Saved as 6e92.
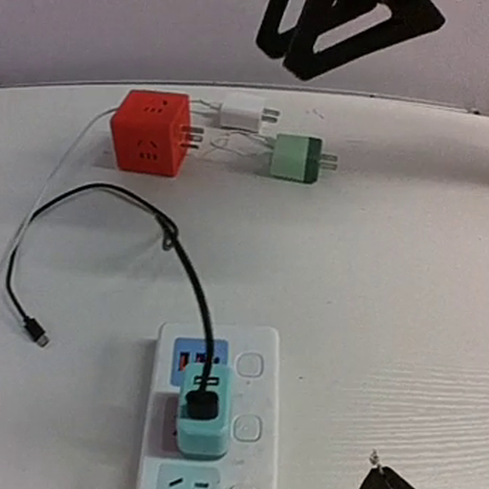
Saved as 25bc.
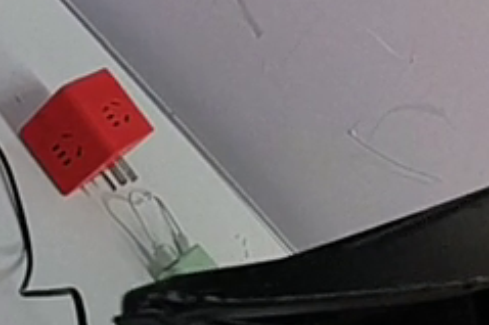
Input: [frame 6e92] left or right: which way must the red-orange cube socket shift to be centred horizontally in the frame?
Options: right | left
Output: right
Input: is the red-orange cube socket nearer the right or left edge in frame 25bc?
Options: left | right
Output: left
